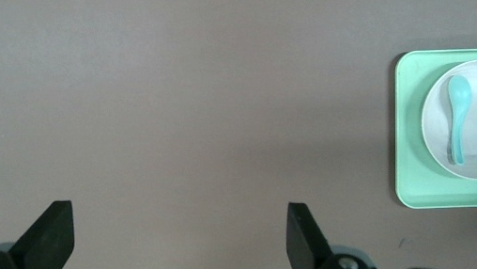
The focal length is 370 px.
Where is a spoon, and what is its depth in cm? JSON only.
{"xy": [458, 113], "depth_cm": 59.6}
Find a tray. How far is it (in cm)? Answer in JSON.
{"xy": [407, 141], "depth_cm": 61.0}
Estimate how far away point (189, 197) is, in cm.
61.6
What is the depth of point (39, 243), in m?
0.121
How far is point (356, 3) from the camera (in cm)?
60.4
